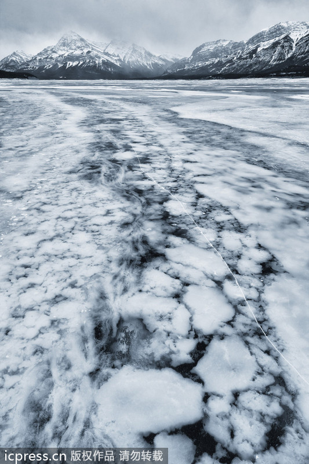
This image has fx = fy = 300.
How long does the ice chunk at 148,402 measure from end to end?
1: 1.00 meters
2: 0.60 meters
2

